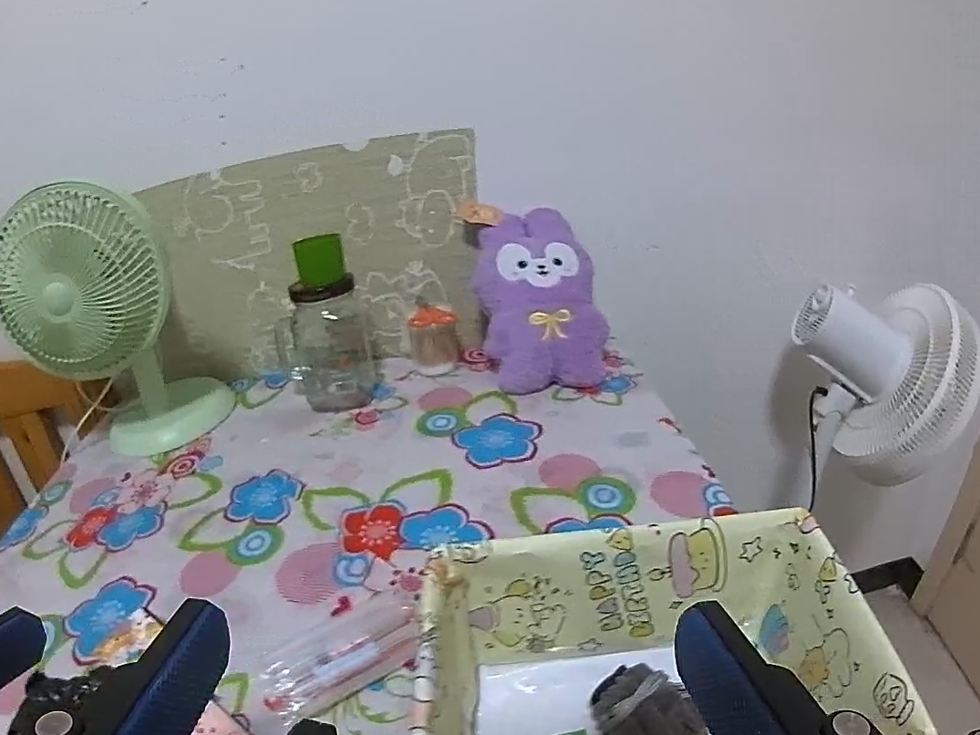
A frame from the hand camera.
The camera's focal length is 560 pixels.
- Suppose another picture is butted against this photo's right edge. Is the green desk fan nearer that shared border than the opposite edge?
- no
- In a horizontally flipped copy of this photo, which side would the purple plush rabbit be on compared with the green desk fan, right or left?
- left
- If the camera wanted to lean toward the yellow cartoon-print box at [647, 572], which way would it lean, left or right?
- right
